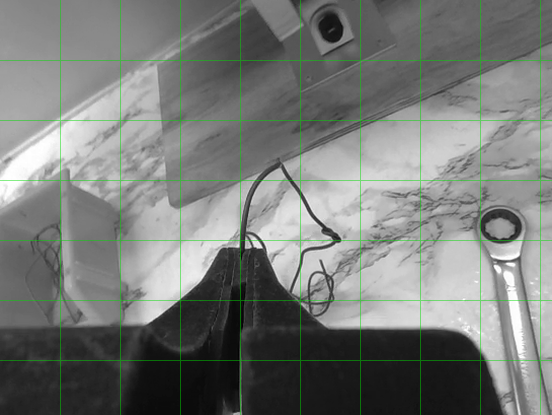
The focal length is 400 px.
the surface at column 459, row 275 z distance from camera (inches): 11.6
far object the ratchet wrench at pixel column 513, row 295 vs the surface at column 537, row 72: surface at column 537, row 72
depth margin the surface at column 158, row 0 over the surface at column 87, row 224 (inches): 3.9
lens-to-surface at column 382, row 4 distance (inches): 15.9
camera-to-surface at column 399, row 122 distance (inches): 14.2
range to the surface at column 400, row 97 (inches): 14.0
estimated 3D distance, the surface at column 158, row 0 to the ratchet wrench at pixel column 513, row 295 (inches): 20.1
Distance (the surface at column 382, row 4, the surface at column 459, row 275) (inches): 10.9
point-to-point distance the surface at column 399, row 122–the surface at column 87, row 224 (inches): 12.8
